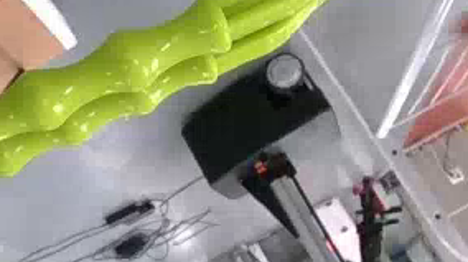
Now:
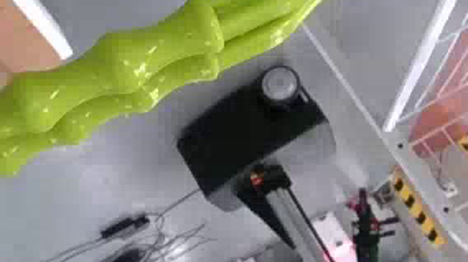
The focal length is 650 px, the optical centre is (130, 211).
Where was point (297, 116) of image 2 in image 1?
[302, 103]
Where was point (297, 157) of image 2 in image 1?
[302, 144]
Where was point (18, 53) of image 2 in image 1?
[22, 42]
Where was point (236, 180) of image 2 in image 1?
[240, 168]
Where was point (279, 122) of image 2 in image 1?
[283, 110]
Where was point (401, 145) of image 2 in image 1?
[394, 150]
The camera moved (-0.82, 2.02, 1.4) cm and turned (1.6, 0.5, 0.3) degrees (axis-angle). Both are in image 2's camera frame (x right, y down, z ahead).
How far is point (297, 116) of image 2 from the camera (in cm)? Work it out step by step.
Match in image 1: (302, 103)
Lens distortion: small
Corrected for the turn = (302, 103) rotated by (-1.6, -0.5, -0.3) degrees = (295, 121)
Disparity in y = 121 - 116 = 5 px, too small to triangulate
Depth ≈ 247.7 cm
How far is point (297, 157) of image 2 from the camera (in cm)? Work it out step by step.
Match in image 1: (302, 144)
Lens distortion: small
Corrected for the turn = (302, 144) rotated by (-1.6, -0.5, -0.3) degrees = (295, 162)
Disparity in y = 162 - 157 = 5 px, too small to triangulate
Depth ≈ 266.3 cm
